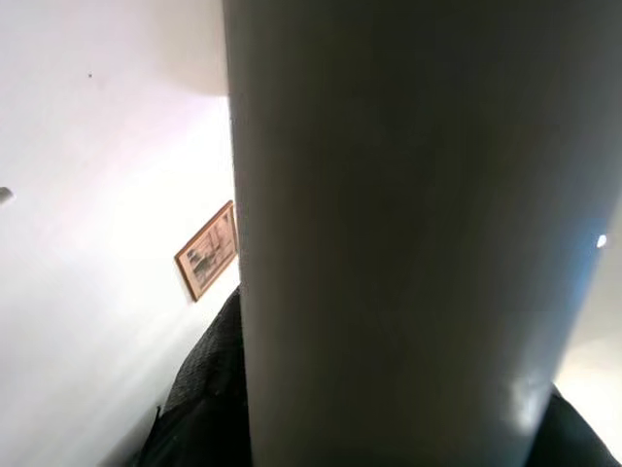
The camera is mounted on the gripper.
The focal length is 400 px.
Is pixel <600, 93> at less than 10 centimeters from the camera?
yes
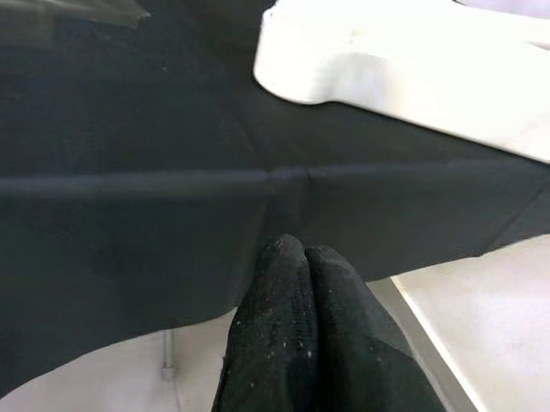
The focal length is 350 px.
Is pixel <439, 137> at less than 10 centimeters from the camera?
no
